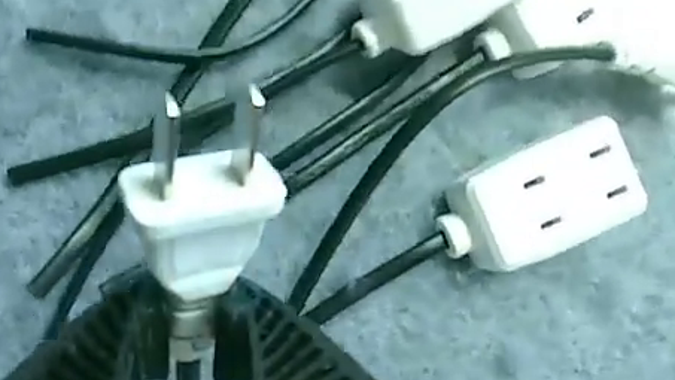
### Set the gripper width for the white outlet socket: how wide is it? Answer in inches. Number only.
1.2

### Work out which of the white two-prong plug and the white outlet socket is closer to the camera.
white two-prong plug

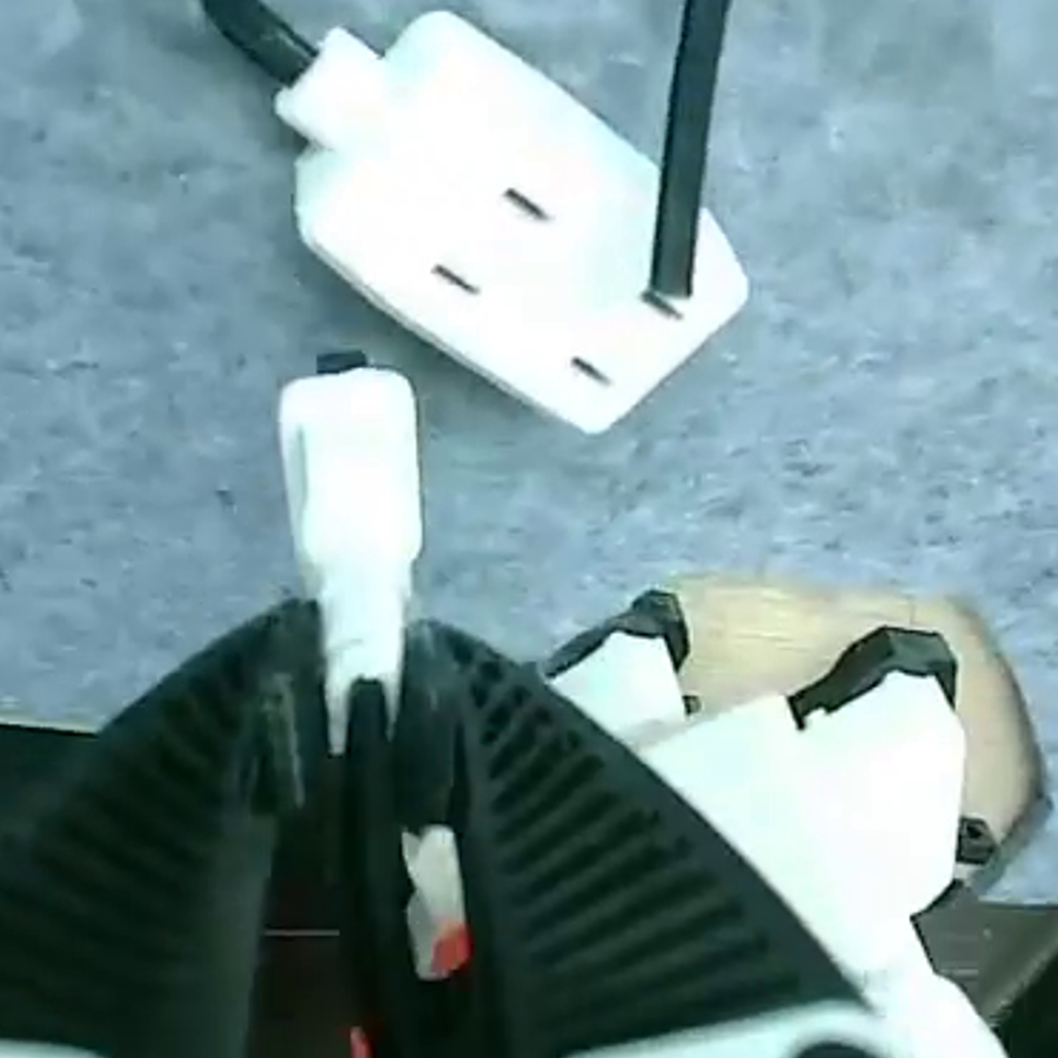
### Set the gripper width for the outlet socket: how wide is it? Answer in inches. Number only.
1.3

